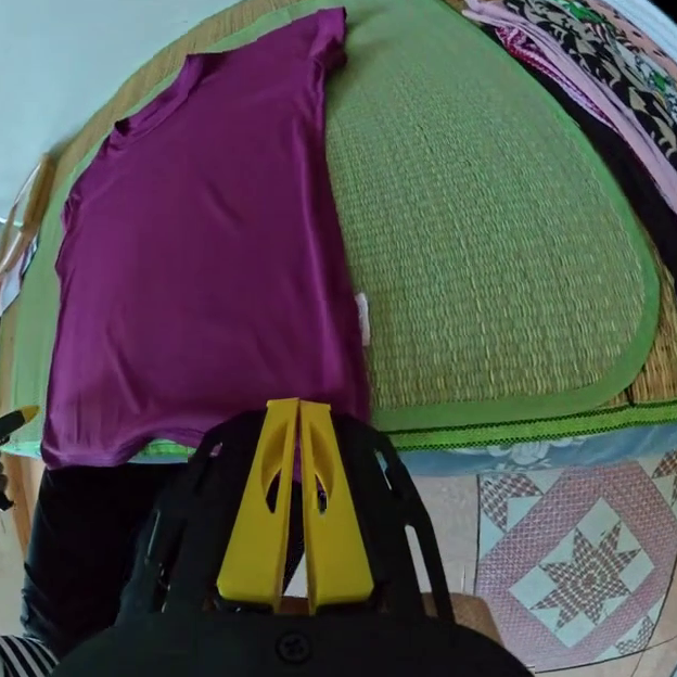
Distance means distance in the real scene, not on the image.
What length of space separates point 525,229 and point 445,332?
0.126m

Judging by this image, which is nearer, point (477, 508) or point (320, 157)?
point (320, 157)

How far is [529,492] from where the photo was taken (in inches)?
29.84

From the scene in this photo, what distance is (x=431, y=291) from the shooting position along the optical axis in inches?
10.45

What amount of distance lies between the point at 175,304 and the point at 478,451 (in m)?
0.398

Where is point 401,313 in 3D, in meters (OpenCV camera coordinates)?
(0.055, -0.023, 0.269)

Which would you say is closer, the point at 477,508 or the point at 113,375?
the point at 113,375

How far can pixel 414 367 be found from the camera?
25.3cm

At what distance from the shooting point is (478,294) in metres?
0.251

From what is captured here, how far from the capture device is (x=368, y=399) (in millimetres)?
256

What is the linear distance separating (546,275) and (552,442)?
0.138 metres

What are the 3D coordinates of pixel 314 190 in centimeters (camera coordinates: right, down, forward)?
(-2.3, -16.9, 33.4)

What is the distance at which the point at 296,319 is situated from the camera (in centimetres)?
30.6

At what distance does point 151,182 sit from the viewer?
48.1 cm

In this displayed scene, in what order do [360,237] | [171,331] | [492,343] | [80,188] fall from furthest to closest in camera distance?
[80,188]
[171,331]
[360,237]
[492,343]

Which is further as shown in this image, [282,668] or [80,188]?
[80,188]

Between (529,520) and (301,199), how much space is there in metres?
1.014

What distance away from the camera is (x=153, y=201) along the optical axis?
46.3 centimetres

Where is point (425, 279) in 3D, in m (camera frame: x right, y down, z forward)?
(0.077, -0.054, 0.270)

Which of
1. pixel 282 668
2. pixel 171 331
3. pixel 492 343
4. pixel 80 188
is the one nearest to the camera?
pixel 282 668

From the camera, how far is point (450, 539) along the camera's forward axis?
80.2cm

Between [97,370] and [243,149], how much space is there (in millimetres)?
435

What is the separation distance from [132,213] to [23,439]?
810 mm
